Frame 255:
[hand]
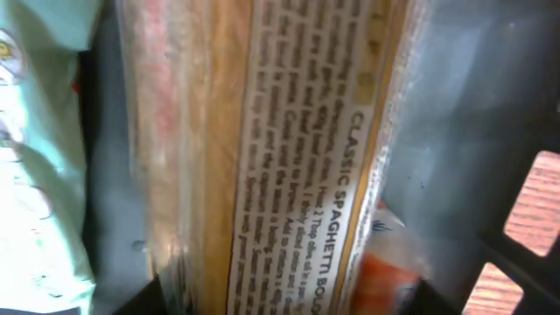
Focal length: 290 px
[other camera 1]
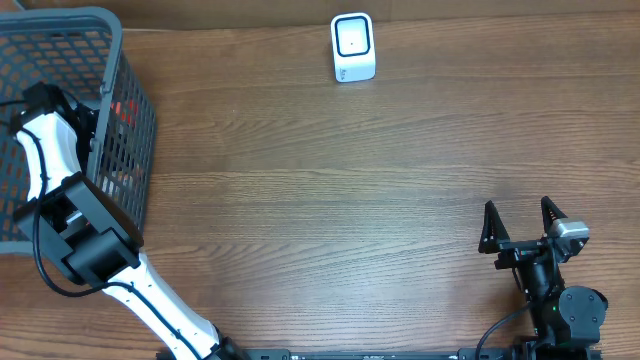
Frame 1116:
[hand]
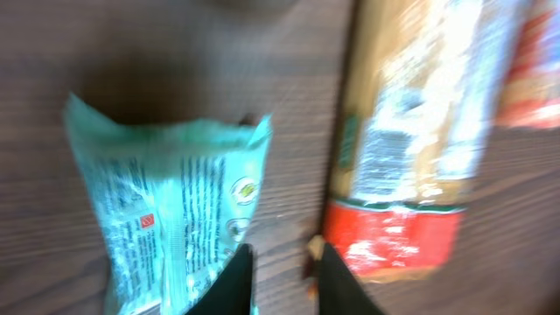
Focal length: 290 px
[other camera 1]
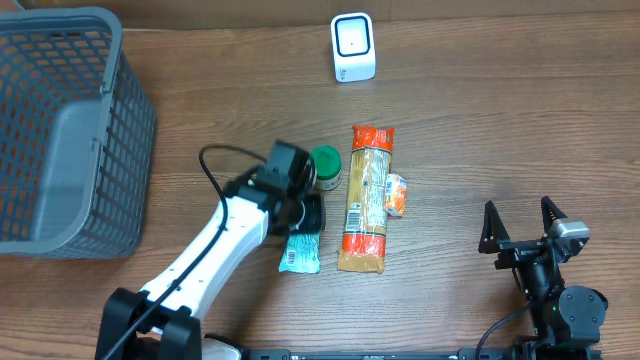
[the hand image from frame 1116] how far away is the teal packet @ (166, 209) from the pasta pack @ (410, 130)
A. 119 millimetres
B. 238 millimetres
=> A
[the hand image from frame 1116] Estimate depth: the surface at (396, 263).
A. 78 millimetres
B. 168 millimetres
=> B
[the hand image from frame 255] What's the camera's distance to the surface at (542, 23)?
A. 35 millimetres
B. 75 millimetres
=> B
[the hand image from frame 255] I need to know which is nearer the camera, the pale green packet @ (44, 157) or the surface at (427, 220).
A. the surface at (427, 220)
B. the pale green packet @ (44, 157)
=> B
